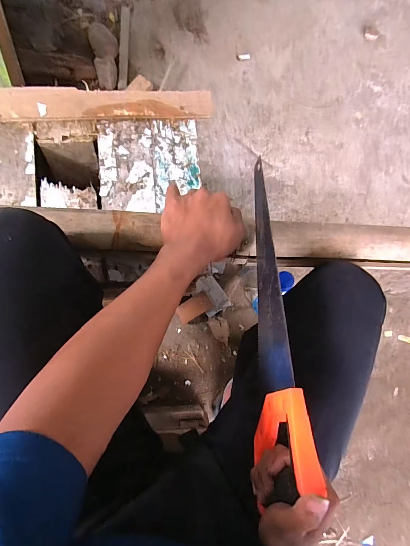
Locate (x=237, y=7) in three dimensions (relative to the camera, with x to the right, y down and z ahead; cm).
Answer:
(9.4, -78.1, 102.4)

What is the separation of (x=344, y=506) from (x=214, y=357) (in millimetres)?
560

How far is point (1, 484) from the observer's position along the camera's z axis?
0.540 feet

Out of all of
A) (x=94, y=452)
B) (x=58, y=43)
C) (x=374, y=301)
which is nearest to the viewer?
(x=94, y=452)

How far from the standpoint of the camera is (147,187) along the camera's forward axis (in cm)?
49.8

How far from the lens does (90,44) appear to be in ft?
2.990

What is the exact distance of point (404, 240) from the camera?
1.555ft

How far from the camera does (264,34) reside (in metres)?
1.013

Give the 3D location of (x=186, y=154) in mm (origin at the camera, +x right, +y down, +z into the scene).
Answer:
(-32, -184, 516)

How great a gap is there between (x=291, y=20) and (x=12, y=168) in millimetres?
987

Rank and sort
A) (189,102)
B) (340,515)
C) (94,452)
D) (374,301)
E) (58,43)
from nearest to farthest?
(94,452), (374,301), (189,102), (340,515), (58,43)

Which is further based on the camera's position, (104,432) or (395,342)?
(395,342)

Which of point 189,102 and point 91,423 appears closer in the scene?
point 91,423

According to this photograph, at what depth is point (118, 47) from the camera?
3.004 feet

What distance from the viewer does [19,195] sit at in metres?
0.463

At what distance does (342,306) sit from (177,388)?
520mm

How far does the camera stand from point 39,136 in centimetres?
48.7

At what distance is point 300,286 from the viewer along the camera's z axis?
0.439 meters

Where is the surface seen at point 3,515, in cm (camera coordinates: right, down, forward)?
(-11.3, 13.6, 15.3)

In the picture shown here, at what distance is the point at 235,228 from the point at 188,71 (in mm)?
752

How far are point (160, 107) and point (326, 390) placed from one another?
0.484 metres

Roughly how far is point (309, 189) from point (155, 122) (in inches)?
22.39

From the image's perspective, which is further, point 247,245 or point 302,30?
point 302,30
